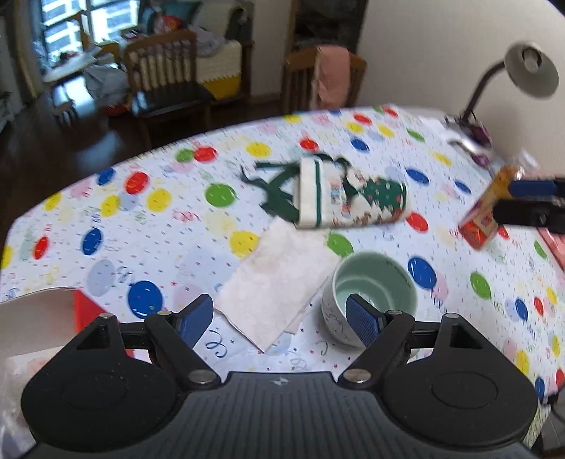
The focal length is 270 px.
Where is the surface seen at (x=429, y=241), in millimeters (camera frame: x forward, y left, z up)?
(355, -226, -9)

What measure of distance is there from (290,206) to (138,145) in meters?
1.678

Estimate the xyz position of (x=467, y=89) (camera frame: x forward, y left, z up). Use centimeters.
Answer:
(62.7, -63.8, 49.8)

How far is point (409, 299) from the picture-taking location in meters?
0.225

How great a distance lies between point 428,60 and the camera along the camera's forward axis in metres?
0.696

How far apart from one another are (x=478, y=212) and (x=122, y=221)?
0.531m

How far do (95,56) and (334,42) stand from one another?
2975 mm

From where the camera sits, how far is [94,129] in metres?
1.701

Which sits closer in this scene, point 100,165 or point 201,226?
point 201,226

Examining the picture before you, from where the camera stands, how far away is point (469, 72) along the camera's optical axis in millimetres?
587

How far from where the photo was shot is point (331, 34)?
2.542 metres

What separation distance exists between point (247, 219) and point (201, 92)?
3.931 feet

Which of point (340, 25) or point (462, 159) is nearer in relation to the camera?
point (462, 159)

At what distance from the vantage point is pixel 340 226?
0.346m

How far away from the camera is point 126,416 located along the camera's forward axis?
0.126ft

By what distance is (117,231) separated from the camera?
314 mm

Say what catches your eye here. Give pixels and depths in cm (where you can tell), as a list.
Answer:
- pale green cup (371, 293)
- Christmas-print fabric bag (349, 197): 33.4 cm
- red box (84, 307): 15.9 cm
- white cloth (278, 282): 29.3 cm
- desk lamp (522, 73)

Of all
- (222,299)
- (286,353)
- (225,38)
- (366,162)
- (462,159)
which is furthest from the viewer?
(225,38)
